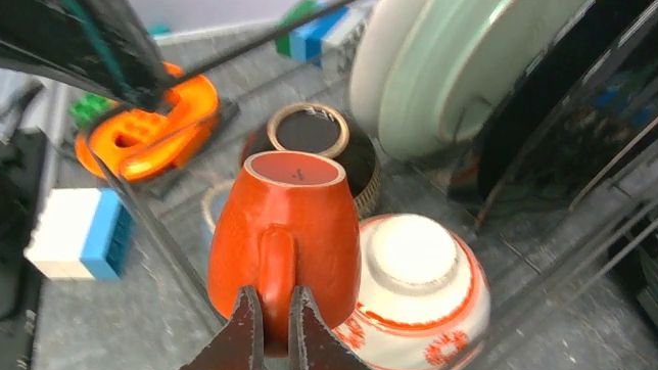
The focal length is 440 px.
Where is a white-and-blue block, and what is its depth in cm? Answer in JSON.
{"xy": [77, 249], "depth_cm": 31.9}
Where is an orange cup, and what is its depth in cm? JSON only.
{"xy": [284, 244], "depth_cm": 14.6}
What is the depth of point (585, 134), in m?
0.198
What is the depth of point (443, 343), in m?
0.240
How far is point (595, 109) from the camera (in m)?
0.188
